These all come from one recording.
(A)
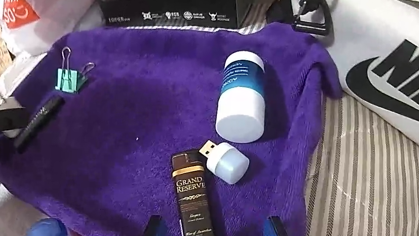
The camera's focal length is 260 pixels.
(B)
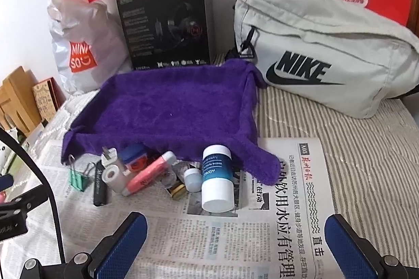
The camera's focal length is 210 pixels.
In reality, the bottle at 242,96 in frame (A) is 3.4 centimetres wide.
